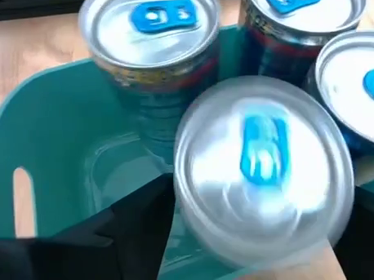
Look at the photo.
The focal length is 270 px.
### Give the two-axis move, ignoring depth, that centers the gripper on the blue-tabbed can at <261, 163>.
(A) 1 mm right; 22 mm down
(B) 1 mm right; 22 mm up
B

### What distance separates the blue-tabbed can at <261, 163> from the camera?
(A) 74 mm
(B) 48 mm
A

